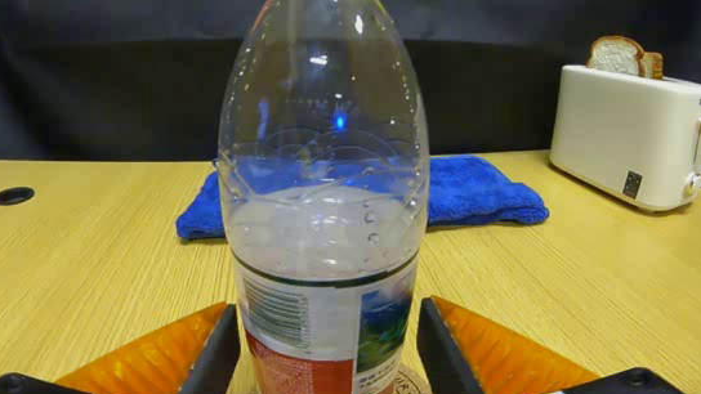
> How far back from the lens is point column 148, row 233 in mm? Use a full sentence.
The range from the camera to point column 148, row 233 is 316 millimetres.
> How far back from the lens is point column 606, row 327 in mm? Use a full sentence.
The range from the camera to point column 606, row 327 is 208 millimetres.
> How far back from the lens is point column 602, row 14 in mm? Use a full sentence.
The range from the camera to point column 602, row 14 is 436 millimetres.
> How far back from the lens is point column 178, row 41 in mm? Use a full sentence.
The range from the camera to point column 178, row 41 is 422 millimetres.
